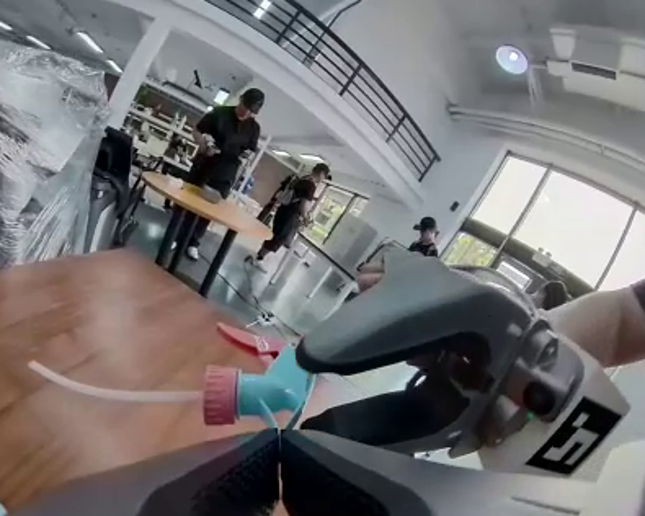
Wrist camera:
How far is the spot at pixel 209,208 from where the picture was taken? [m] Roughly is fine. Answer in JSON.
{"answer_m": 1.39}
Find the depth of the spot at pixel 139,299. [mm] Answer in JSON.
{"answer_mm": 343}
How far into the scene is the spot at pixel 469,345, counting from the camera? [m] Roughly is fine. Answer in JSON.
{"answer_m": 0.10}
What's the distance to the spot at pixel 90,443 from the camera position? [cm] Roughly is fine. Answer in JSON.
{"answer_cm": 12}
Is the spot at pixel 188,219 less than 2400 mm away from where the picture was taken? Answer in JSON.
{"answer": true}
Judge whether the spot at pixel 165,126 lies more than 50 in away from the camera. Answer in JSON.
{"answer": true}
